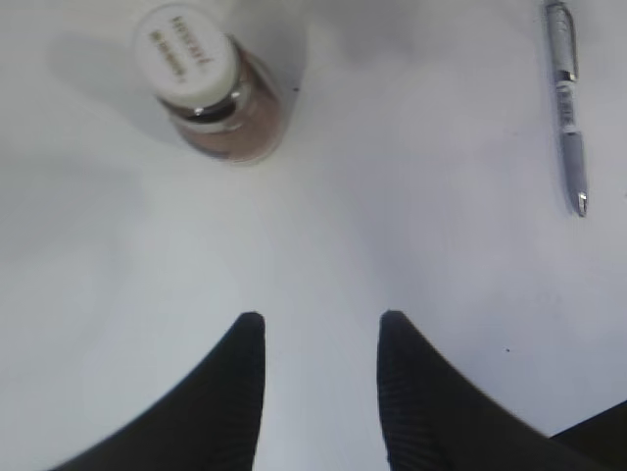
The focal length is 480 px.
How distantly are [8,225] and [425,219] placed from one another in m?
0.277

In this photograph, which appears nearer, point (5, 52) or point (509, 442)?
point (509, 442)

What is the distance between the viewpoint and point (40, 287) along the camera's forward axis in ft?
1.059

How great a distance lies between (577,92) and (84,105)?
32.7cm

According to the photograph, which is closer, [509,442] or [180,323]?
[509,442]

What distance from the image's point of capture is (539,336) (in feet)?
1.103

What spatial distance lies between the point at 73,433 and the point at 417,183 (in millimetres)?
288

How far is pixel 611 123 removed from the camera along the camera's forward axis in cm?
32.9

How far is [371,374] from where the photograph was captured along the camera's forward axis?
1.095ft

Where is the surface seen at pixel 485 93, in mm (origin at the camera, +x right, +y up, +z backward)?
(115, 84, -325)

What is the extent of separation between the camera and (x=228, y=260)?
0.326 meters

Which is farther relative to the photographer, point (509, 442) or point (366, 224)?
point (366, 224)

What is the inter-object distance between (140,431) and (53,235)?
11.46 inches

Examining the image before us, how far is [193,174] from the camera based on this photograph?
1.055ft

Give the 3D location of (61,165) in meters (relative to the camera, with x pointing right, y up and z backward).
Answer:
(-0.165, 0.035, -0.318)

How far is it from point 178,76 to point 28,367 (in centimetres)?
26.6

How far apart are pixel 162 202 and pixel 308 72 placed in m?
0.130

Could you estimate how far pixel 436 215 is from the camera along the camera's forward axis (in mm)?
328

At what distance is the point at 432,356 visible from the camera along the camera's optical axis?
3.73 inches

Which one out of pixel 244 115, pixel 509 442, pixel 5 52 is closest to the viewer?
pixel 509 442

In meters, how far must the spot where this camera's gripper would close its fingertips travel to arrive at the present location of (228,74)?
0.099

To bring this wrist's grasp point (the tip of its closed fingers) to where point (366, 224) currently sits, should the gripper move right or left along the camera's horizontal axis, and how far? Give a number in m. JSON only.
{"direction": "right", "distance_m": 0.034}

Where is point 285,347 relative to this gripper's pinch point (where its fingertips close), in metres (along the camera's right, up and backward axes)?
(-0.022, -0.056, -0.210)

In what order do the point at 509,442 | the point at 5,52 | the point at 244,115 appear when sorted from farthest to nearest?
the point at 5,52 → the point at 244,115 → the point at 509,442

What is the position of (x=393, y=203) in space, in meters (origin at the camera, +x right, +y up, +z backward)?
(0.054, 0.011, -0.327)

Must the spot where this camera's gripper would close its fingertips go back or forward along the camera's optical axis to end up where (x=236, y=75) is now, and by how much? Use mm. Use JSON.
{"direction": "forward", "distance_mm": 54}

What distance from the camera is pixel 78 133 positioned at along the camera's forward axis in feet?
1.042
